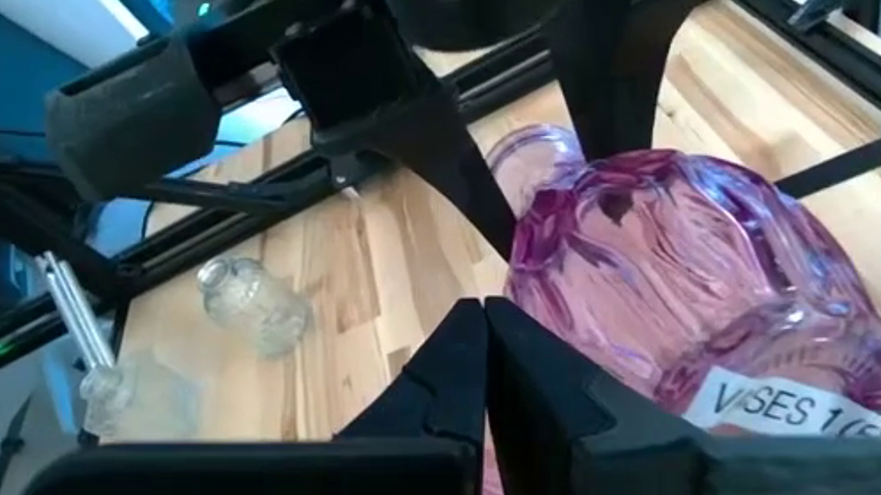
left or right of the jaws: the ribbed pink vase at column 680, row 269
right
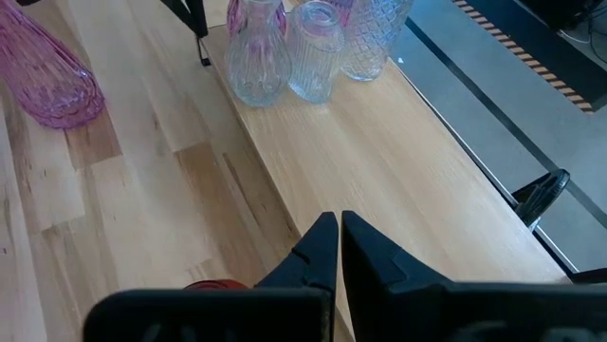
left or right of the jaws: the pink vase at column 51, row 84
left
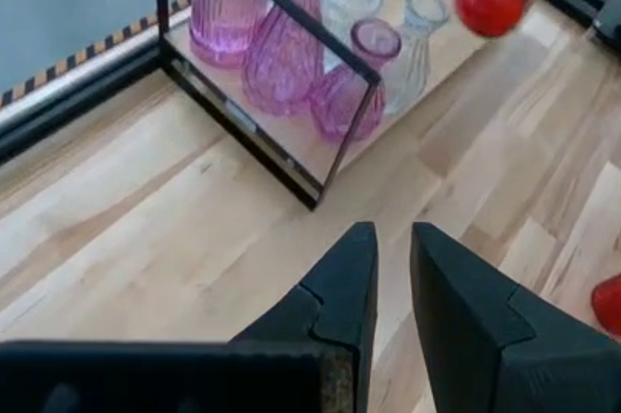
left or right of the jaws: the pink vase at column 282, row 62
left
